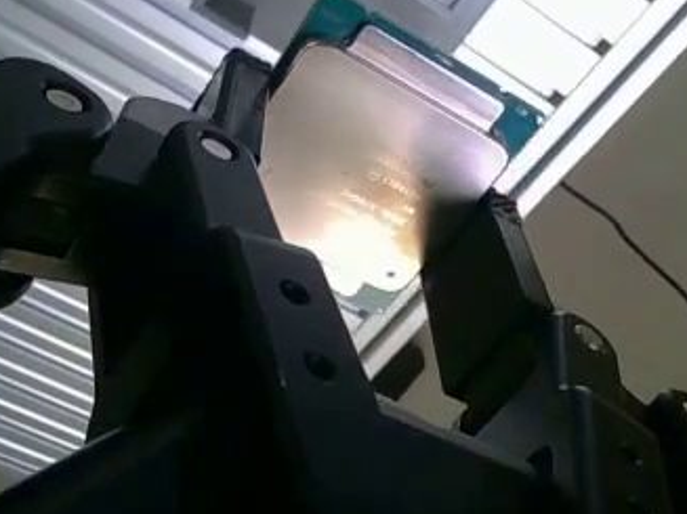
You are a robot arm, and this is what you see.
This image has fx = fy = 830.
Query: Is the point at x=57, y=491 farther from the camera than the point at x=1, y=84, or is it the other way around? Reply in plain English.
Result: I think the point at x=1, y=84.
Query: Is the point at x=583, y=284 farther from the camera than the point at x=385, y=284, or is it the other way around? Reply in plain English.
Result: I think the point at x=583, y=284.
Query: Is the point at x=591, y=231 farther from the camera than the point at x=215, y=112, or is it the other way around? Reply in plain English.
Result: I think the point at x=591, y=231.
Query: Give me the range from the camera to the point at x=534, y=7. [inches] Reply in plain English.
Result: Close to 17.9 inches.
